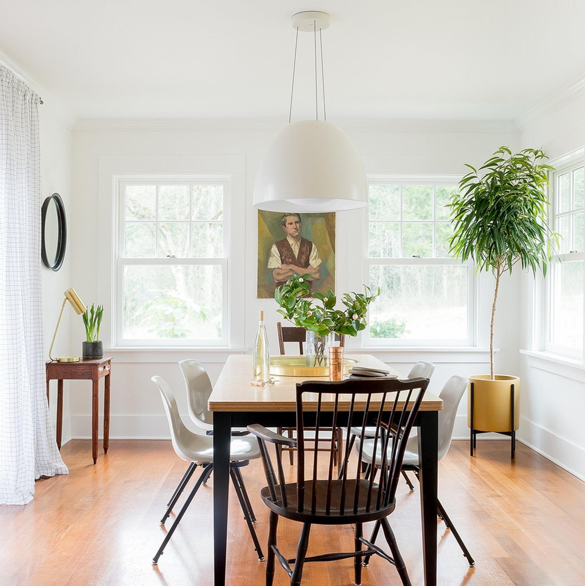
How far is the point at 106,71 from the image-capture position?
4.04 metres

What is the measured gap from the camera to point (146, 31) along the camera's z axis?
11.1 feet

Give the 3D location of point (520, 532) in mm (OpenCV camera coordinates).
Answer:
(1190, 1253, 3207)

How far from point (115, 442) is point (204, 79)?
298 centimetres

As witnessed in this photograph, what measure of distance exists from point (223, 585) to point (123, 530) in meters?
1.00

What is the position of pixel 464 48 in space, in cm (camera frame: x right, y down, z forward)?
(101, -145, 363)

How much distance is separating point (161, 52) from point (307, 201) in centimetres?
132

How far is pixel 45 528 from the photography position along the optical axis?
127 inches

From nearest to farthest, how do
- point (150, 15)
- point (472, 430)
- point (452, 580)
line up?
1. point (452, 580)
2. point (150, 15)
3. point (472, 430)

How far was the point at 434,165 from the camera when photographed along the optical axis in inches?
208

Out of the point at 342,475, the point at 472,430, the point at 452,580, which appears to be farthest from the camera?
the point at 472,430

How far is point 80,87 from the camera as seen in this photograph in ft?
14.4

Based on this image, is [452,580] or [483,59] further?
[483,59]

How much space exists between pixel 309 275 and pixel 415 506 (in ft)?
5.35

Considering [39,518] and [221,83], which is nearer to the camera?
[39,518]

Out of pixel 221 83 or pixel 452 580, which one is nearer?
pixel 452 580

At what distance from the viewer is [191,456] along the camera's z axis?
2.83 meters

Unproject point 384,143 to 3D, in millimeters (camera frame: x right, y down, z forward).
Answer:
(787, -1286, 5281)

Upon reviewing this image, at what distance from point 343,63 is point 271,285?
2.00m

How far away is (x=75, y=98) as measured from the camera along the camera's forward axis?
4629 millimetres

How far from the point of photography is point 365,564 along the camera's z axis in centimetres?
284

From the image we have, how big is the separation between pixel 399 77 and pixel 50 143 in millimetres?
2679

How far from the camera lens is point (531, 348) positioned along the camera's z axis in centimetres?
508
